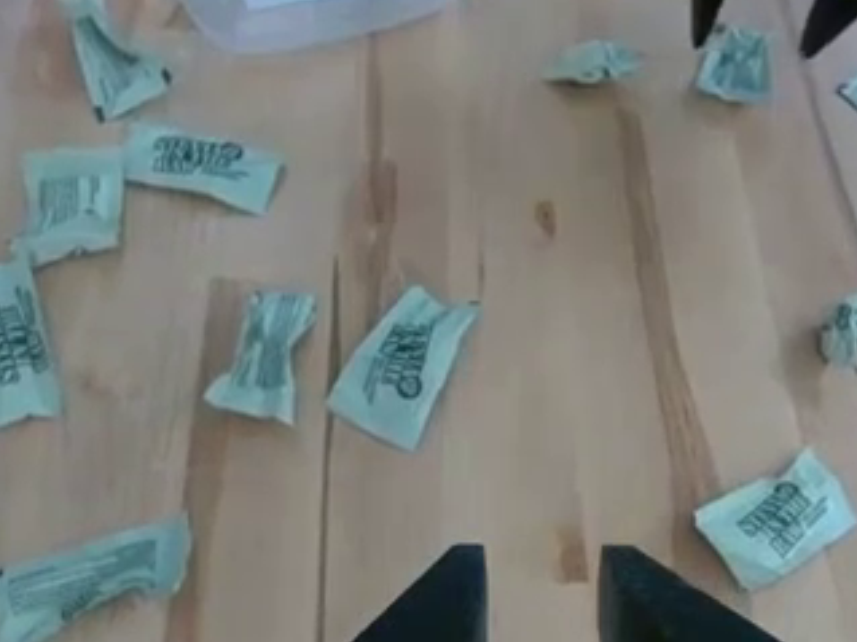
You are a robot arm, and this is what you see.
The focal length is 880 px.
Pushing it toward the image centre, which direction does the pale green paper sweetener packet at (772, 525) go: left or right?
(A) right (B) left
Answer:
B
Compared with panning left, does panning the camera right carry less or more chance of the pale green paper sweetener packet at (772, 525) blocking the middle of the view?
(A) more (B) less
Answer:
A
